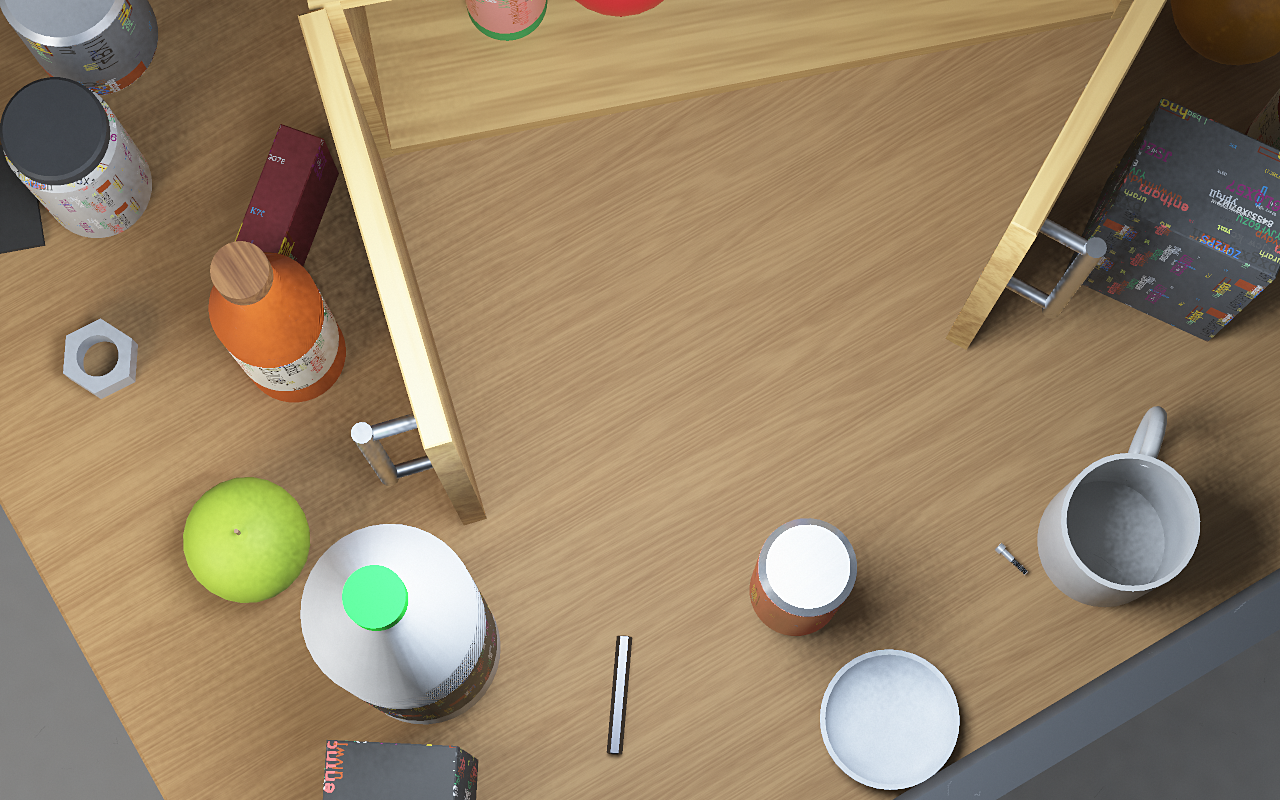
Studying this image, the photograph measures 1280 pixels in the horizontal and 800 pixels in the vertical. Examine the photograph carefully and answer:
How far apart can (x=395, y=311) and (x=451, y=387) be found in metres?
0.30

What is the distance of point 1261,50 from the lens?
1.64 m

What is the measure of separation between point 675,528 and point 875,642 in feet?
0.44

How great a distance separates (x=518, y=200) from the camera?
1.68 meters

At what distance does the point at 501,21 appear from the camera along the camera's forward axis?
163.8 centimetres

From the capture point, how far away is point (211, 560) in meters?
1.58

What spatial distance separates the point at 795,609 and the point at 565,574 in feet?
0.61

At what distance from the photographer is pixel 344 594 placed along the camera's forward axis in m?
1.32

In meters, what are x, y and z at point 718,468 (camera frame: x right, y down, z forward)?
(0.046, 0.040, 1.649)

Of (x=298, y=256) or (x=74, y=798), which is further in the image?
(x=74, y=798)

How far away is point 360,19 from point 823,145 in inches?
11.45

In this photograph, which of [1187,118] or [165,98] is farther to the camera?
[165,98]

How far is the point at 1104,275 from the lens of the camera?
1625mm

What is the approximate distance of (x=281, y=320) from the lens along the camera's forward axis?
1493 millimetres

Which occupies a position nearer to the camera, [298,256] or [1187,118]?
[1187,118]

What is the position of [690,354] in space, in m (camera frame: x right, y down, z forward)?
(0.030, -0.027, 1.660)

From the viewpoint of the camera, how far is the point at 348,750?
1.44 m
